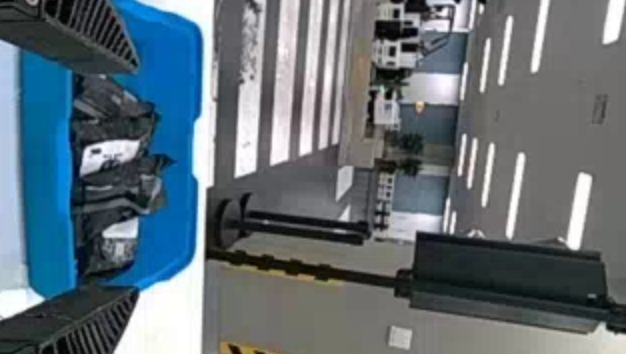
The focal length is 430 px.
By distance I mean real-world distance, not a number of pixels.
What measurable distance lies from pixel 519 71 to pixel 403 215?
501.3cm

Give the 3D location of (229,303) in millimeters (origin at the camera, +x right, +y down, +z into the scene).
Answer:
(-558, 834, 2823)

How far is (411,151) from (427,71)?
1.98 meters

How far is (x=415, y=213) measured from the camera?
36.483ft

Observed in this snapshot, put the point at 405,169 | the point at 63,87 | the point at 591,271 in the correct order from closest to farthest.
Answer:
1. the point at 63,87
2. the point at 591,271
3. the point at 405,169

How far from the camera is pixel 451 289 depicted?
5.731 feet

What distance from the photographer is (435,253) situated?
183.2 cm

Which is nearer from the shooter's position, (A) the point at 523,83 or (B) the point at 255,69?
(B) the point at 255,69

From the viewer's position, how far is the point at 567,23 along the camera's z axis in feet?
17.25

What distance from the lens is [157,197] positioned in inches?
18.51

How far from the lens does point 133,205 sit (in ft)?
1.46

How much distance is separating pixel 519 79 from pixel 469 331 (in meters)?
5.88

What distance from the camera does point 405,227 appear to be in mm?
11021

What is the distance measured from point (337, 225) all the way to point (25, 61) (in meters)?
2.54

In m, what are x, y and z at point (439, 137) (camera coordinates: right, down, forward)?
(3.051, -0.974, 10.731)

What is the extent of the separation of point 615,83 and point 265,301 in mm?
3503

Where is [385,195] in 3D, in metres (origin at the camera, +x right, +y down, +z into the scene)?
(1.771, 0.452, 10.898)

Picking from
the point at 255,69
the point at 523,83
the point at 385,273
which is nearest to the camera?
the point at 385,273

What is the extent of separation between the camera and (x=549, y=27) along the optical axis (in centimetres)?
593.0

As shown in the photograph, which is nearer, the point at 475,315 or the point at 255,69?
the point at 475,315

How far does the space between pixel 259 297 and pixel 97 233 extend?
243.7 centimetres

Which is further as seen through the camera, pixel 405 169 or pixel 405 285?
pixel 405 169

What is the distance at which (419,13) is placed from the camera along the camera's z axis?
9515 mm
